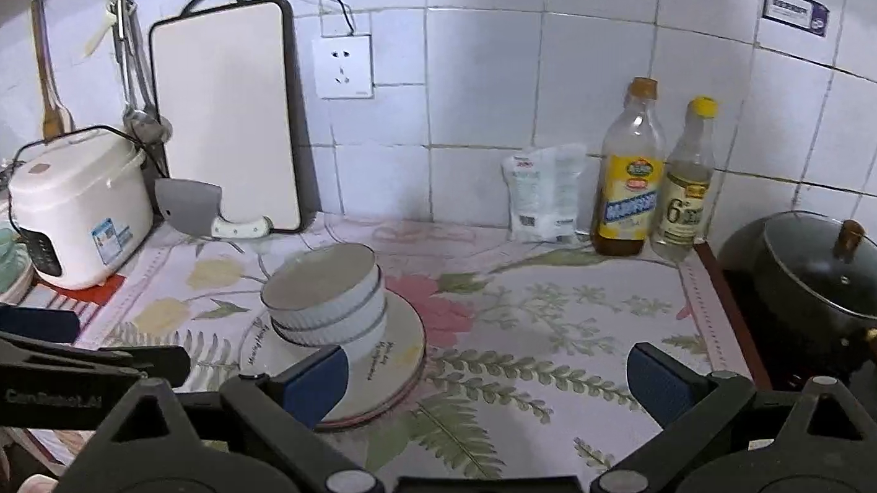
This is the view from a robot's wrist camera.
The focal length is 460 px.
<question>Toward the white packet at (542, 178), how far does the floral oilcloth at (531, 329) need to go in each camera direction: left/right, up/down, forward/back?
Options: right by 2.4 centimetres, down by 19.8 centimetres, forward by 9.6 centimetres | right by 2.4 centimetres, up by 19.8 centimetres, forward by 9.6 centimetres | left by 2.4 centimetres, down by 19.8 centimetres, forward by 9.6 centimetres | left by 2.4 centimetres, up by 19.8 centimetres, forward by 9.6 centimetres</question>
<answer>right by 2.4 centimetres, up by 19.8 centimetres, forward by 9.6 centimetres</answer>
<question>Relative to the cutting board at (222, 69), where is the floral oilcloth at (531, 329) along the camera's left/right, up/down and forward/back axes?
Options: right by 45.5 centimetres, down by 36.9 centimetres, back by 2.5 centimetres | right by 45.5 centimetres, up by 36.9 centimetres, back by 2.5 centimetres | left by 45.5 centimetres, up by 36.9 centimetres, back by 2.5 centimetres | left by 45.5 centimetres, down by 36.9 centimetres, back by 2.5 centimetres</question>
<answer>right by 45.5 centimetres, down by 36.9 centimetres, back by 2.5 centimetres</answer>
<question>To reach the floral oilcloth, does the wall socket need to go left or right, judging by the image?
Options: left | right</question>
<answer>right</answer>
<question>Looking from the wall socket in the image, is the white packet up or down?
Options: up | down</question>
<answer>down</answer>
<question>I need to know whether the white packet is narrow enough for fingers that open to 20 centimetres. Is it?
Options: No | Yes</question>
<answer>Yes</answer>
